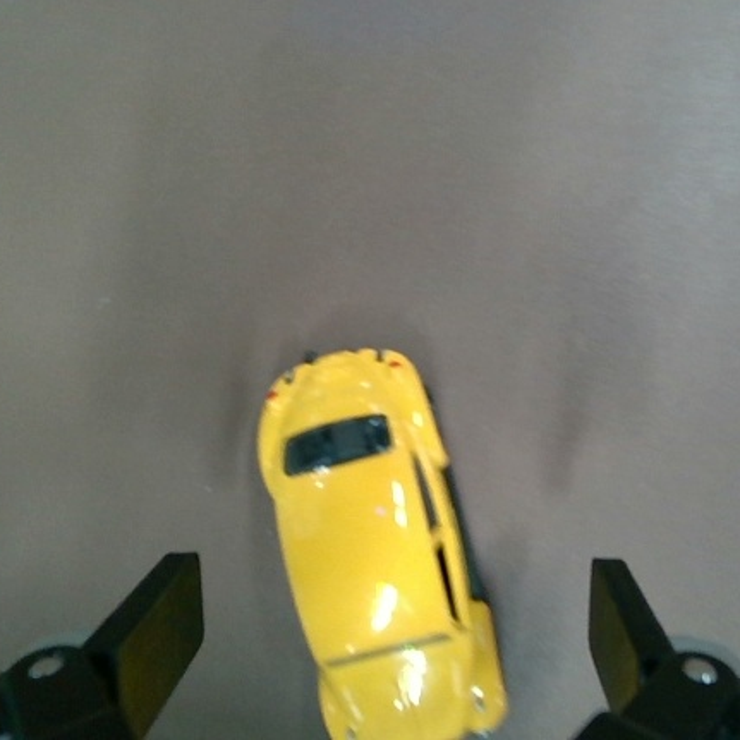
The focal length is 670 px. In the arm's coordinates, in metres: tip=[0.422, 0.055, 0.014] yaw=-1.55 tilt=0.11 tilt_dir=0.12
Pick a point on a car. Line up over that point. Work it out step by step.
Car: at (364, 534)
Going straight down, the gripper lands at: (401, 572)
Gap right in the image: about -0.008 m
Gap up in the image: about 0.011 m
Image right, in the arm's axes = (cos(yaw), sin(yaw)) = (cos(-1.55), sin(-1.55)) = (0.021, -1.000)
Image up, in the arm's axes = (-sin(yaw), cos(yaw)) = (1.000, 0.021)
Move = gap right * image right + gap up * image up = -0.008 * (0.021, -1.000) + 0.011 * (1.000, 0.021) = (0.011, 0.008) m
New position = tip + move = (0.422, 0.055) + (0.011, 0.008) = (0.433, 0.063) m
Length of the move = sqrt(0.011^2 + 0.008^2) = 0.014 m
Lined up before moving (within 0.02 m)? 0.014 < 0.02, so yes
